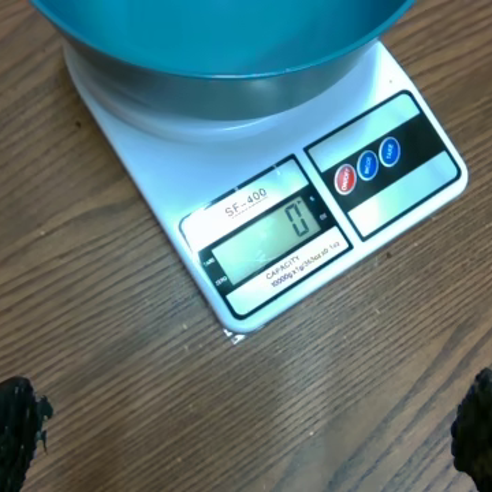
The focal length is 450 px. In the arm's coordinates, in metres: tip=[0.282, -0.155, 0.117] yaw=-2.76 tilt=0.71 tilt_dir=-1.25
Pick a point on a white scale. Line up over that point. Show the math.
White scale: pixel (280, 192)
Going straight down, the gripper lands at: (239, 380)
Offset right in the image: about 0.018 m
Offset up in the image: about 0.090 m
Image right, in the arm's axes = (cos(yaw), sin(yaw)) = (cos(-2.76), sin(-2.76)) = (-0.928, -0.372)
Image up, in the arm's axes = (-sin(yaw), cos(yaw)) = (0.372, -0.928)
Move = offset right * image right + offset up * image up = 0.018 * (-0.928, -0.372) + 0.090 * (0.372, -0.928) = (0.017, -0.090) m
Target = tip + move = (0.282, -0.155) + (0.017, -0.090) = (0.299, -0.245) m
Distance to move = sqrt(0.017^2 + (-0.090)^2) = 0.092 m
Already lined up (within 0.02 m)? 0.092 >= 0.02, so no
